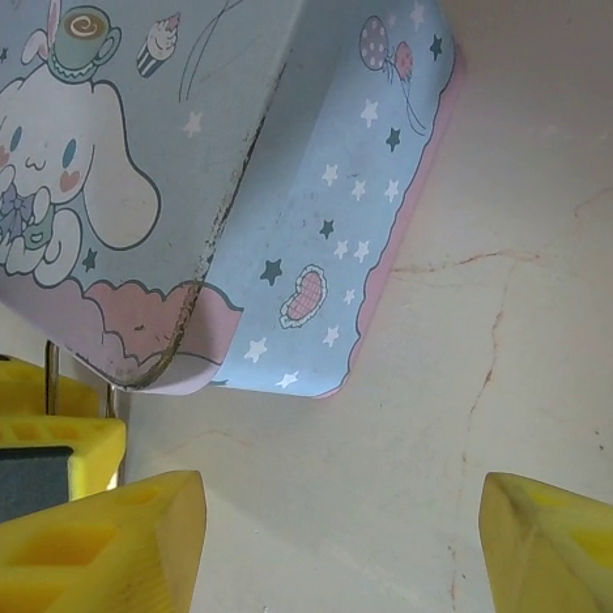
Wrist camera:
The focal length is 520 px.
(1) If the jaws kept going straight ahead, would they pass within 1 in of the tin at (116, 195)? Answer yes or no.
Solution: No
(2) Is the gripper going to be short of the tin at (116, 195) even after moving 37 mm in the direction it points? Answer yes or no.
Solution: Yes
